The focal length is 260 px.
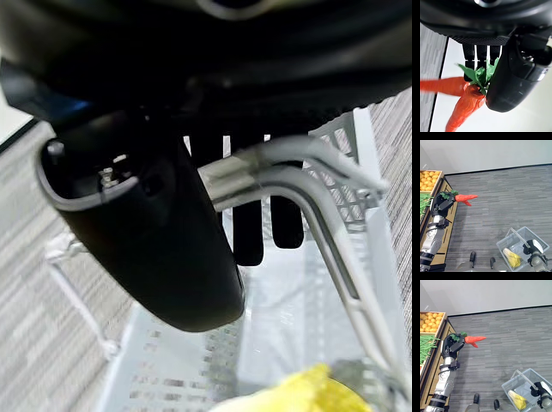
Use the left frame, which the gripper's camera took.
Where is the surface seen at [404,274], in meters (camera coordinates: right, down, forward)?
(0.435, 0.150, 0.535)

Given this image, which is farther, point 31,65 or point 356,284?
point 356,284

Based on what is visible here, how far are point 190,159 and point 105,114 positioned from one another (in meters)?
0.020

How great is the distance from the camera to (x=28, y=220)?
1.171 meters

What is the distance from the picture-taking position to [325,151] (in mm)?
90

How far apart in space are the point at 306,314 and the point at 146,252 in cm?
47.1

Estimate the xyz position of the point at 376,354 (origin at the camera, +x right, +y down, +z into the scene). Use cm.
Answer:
(9.1, 8.0, 13.0)

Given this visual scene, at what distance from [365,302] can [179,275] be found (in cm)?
8.3

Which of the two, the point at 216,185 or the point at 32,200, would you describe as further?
the point at 32,200

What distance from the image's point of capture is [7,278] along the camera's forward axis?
990mm

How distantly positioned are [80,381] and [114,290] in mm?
232

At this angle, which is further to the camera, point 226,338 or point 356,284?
point 226,338

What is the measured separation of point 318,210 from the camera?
8.6cm

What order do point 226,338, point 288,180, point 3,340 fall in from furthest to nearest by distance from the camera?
point 3,340
point 226,338
point 288,180

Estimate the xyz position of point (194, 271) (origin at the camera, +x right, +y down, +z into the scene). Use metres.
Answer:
(-0.003, 0.017, 0.067)

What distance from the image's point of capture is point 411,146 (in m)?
0.723

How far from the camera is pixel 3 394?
71.1cm

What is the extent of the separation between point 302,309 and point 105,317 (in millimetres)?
559

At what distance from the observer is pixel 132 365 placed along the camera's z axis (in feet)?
0.935

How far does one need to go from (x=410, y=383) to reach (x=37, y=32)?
24.1cm

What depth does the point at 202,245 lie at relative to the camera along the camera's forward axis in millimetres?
65

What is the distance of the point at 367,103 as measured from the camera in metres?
0.059

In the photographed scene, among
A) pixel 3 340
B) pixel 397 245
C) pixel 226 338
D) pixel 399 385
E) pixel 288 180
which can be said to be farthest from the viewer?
pixel 3 340
